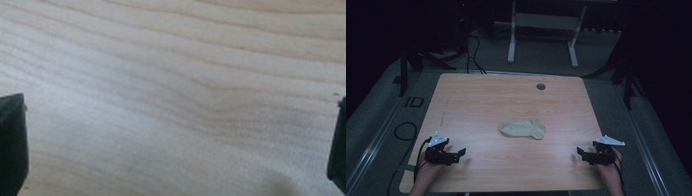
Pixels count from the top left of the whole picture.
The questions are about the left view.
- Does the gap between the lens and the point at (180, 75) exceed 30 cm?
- no
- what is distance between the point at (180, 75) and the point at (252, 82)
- 2.6 cm
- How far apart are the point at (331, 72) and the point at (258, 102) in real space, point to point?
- 3.0 cm
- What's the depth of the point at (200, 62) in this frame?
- 14.0 cm
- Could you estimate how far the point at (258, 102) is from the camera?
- 13.2 cm
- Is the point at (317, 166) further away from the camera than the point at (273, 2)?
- no
